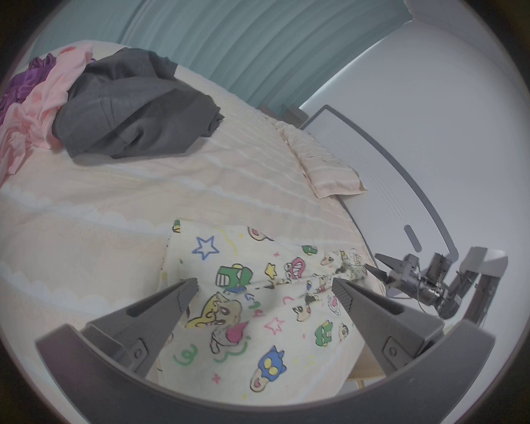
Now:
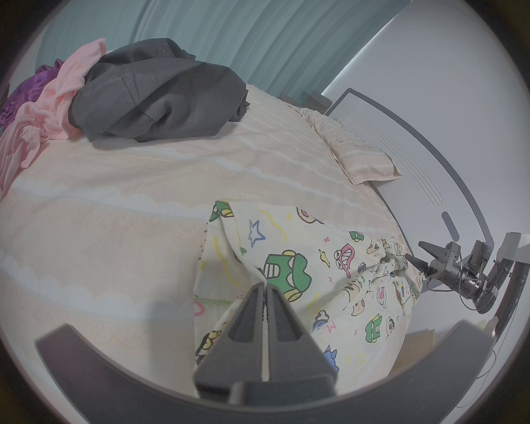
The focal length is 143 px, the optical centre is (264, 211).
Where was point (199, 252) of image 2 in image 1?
[162, 263]
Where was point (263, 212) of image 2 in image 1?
[219, 229]
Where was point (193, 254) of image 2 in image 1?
[157, 264]
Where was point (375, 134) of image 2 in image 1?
[345, 150]
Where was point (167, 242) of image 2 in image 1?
[136, 255]
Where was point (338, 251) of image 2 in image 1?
[288, 264]
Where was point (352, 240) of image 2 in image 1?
[304, 254]
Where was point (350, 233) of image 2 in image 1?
[303, 247]
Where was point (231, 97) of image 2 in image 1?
[201, 118]
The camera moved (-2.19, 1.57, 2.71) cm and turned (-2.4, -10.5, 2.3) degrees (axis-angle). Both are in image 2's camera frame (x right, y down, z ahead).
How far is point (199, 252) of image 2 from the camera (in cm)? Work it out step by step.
In image 1: (162, 263)
Lens distortion: too large to triangulate
Depth by eye ~ 10.4 cm
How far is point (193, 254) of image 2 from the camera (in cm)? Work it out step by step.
In image 1: (157, 264)
Lens distortion: too large to triangulate
Depth by eye ~ 10.0 cm
